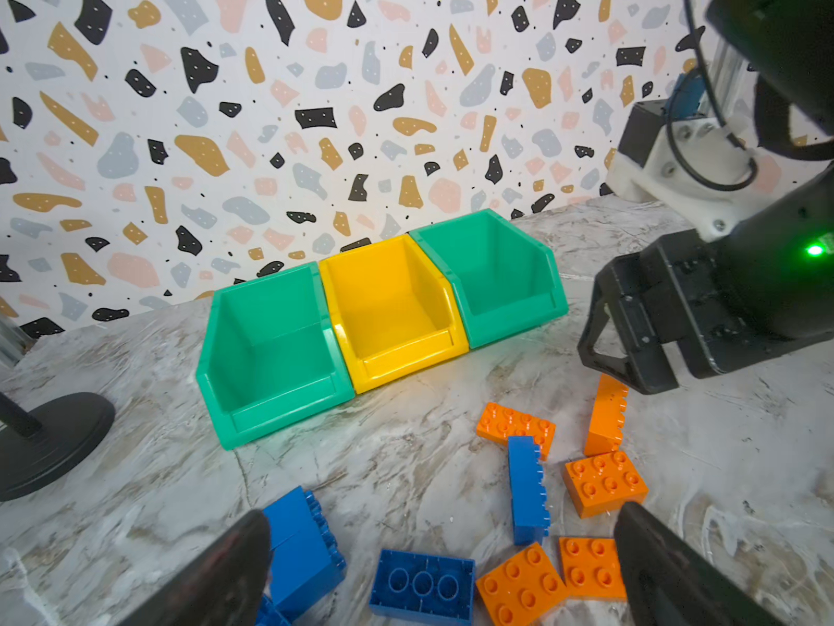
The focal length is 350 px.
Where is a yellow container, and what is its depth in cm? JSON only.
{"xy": [390, 298], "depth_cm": 48.3}
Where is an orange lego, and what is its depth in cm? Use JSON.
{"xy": [602, 479], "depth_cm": 25.4}
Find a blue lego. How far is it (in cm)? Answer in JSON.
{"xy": [425, 588], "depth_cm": 22.4}
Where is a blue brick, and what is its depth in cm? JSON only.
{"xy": [307, 564], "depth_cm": 22.3}
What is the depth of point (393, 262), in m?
0.466
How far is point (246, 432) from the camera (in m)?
0.312
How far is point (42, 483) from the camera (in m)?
0.319
